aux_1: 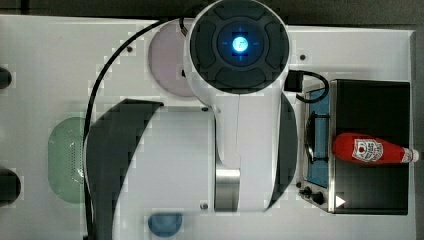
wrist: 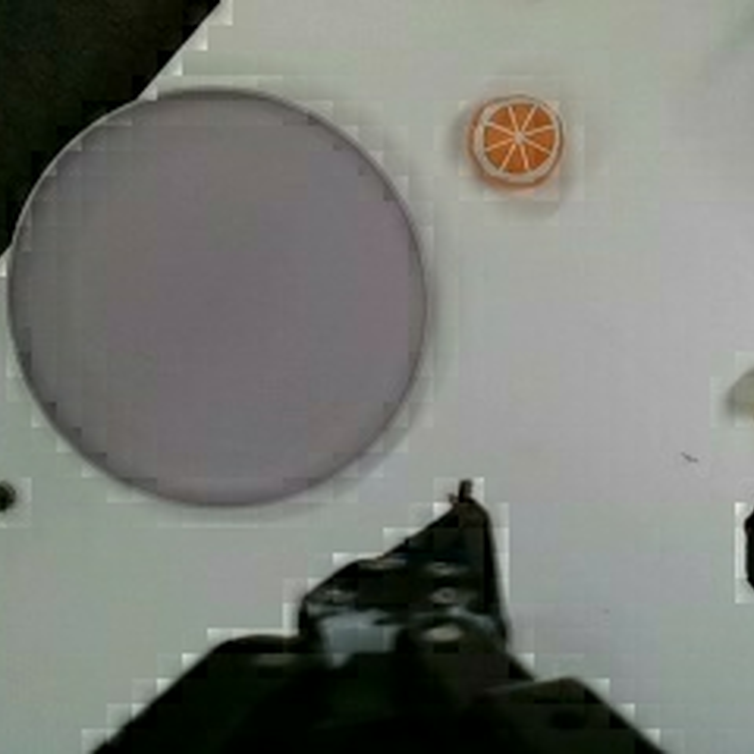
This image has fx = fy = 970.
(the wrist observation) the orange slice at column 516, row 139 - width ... 5.1 cm.
